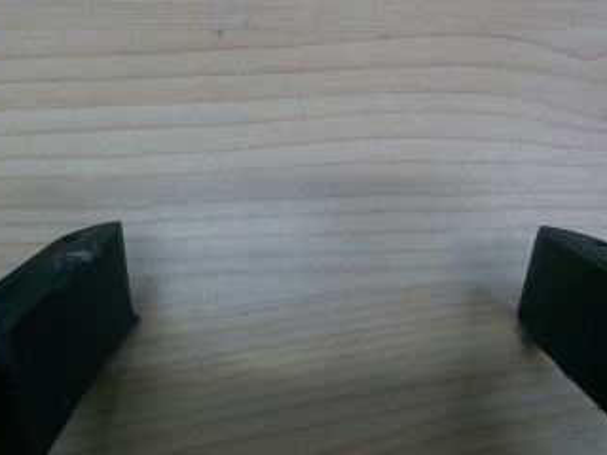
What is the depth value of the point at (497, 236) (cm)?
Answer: It's 11.1 cm away.
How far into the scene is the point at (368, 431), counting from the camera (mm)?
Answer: Maybe 89 mm.
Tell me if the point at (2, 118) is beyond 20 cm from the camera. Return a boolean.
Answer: false
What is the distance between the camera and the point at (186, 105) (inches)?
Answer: It's about 4.9 in away.
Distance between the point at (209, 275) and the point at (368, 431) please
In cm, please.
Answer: Roughly 5.1 cm.
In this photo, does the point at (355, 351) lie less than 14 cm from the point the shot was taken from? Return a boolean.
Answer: true
